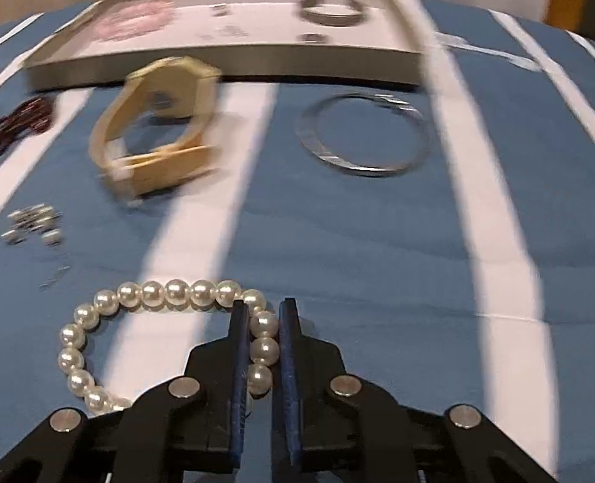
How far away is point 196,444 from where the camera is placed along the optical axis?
0.208 ft

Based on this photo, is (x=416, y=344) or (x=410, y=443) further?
(x=416, y=344)

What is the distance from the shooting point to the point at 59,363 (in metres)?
0.117

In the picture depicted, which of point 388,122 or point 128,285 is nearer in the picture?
point 128,285

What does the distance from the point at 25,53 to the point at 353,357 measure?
432mm

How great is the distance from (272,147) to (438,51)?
0.193 meters

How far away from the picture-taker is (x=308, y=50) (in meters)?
0.216

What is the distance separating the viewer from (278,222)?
0.540 feet

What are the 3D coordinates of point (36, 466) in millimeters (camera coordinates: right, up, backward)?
(-44, -41, -48)

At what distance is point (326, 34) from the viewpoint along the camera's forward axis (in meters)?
0.292

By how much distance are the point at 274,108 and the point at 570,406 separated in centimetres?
21.4

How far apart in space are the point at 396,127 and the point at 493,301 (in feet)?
0.375

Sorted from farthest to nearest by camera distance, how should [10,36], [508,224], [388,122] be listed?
[10,36] > [388,122] > [508,224]

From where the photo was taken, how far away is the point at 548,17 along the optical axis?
1.325 ft

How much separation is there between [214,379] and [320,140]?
14.9 centimetres

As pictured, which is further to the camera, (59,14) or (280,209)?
(59,14)

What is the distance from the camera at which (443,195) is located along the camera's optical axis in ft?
0.581

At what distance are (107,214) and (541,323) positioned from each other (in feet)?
0.647

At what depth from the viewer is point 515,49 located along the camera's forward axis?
1.005 ft

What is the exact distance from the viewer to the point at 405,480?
0.170 feet

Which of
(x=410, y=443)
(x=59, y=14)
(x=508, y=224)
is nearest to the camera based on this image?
(x=410, y=443)

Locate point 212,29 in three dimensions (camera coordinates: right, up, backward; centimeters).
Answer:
(-7.3, 18.7, -30.1)

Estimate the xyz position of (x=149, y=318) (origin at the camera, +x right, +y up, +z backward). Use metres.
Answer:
(-0.054, -0.029, -0.134)
